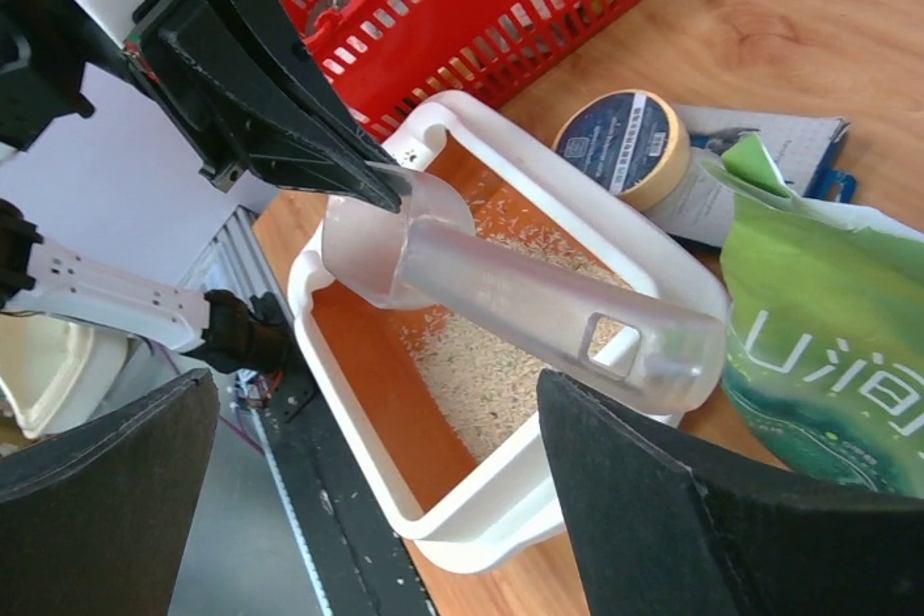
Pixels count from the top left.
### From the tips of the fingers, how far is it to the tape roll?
approximately 15.8 inches

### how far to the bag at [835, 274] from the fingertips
approximately 7.6 inches

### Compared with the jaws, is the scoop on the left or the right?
right

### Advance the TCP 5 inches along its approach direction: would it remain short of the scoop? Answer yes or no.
no

